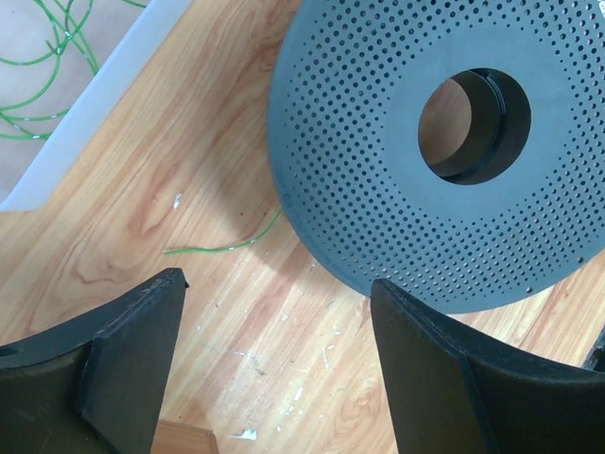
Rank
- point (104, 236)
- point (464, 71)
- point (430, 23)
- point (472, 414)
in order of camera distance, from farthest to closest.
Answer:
point (104, 236)
point (464, 71)
point (430, 23)
point (472, 414)

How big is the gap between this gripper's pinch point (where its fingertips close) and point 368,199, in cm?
7.8

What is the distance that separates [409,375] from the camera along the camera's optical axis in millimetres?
105

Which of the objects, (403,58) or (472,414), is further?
(403,58)

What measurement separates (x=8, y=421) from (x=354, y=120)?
0.561 ft

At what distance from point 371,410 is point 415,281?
129mm

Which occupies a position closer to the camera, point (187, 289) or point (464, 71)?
point (464, 71)

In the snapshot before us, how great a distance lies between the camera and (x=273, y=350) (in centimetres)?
27.0

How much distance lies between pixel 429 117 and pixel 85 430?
0.288 m

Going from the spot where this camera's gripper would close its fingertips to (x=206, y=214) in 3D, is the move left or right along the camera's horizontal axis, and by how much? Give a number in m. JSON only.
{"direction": "left", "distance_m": 0.051}

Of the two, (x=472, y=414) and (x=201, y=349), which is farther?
(x=201, y=349)

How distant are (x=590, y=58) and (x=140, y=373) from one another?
0.743 ft

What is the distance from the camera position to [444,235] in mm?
215

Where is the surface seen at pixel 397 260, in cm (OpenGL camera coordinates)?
(4.9, -1.8, -21.7)

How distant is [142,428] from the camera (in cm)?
10.6

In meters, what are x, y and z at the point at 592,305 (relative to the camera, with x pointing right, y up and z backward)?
(0.249, -0.068, -0.362)

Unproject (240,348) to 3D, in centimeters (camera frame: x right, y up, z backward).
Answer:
(-4.1, -7.9, -26.3)

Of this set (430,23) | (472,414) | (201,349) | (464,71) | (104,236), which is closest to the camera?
(472,414)

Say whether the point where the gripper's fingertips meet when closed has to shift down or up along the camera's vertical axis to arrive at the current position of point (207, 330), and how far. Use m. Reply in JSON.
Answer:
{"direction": "down", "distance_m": 0.046}

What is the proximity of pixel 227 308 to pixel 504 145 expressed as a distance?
184 mm

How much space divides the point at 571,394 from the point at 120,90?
24.0 centimetres

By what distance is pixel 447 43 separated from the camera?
0.185 m

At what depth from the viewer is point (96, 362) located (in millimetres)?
78

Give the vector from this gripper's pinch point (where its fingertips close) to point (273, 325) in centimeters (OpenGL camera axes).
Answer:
(-1.0, -4.5, -12.1)

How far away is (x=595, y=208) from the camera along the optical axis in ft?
0.715

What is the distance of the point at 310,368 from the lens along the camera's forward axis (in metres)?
0.279

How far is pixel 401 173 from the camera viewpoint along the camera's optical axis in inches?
7.94
